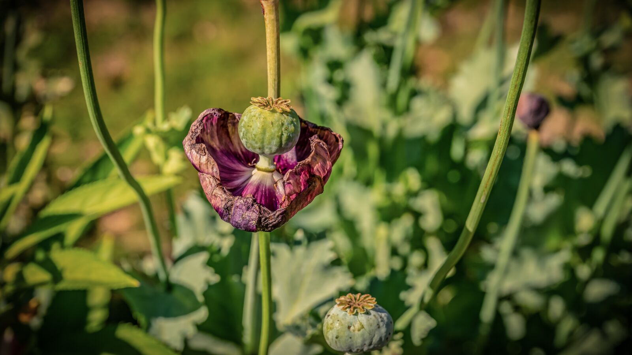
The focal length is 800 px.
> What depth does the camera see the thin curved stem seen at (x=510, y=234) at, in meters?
0.513
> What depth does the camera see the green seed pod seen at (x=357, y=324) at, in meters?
0.362
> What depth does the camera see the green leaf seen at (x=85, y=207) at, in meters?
0.530
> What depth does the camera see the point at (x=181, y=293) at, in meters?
0.516
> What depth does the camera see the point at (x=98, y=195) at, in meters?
0.528
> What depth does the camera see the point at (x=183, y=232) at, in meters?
0.575
